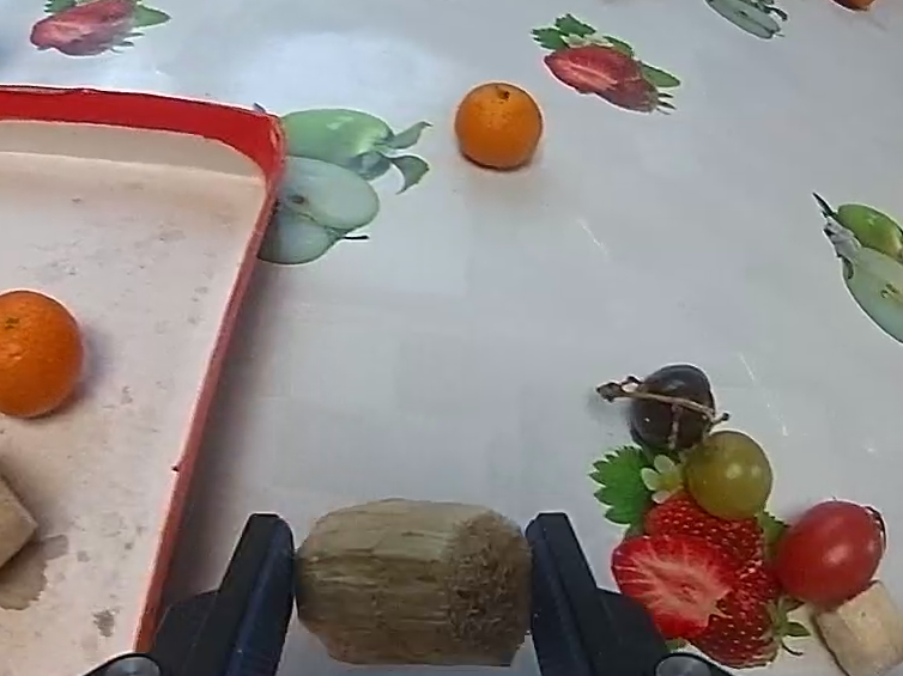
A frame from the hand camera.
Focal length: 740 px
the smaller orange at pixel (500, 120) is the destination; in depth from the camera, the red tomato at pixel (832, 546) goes farther
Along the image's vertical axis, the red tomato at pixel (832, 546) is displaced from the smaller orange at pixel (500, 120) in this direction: down.
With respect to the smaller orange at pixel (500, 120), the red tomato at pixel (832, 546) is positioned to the right in the frame.
